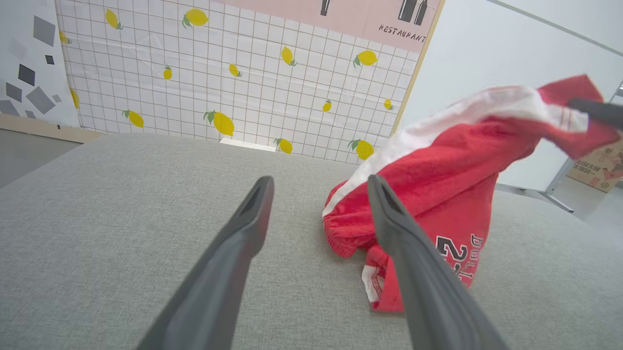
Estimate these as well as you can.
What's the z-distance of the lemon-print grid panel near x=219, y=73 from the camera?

33.0 in

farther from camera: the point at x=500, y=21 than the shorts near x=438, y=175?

yes

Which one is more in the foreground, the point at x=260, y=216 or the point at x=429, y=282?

the point at x=429, y=282

